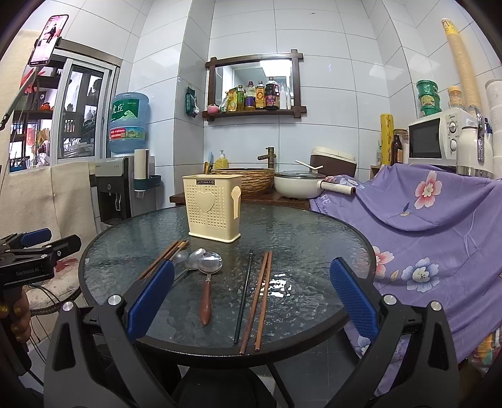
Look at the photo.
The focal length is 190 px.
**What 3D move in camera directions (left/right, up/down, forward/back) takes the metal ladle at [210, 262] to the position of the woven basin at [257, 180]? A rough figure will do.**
11 centimetres right, 22 centimetres up, 71 centimetres forward

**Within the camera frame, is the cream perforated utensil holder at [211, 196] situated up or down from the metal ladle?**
up

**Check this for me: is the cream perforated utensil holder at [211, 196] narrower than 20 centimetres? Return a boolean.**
true

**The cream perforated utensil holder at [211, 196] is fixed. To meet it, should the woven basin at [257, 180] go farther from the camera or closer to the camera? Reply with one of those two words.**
closer

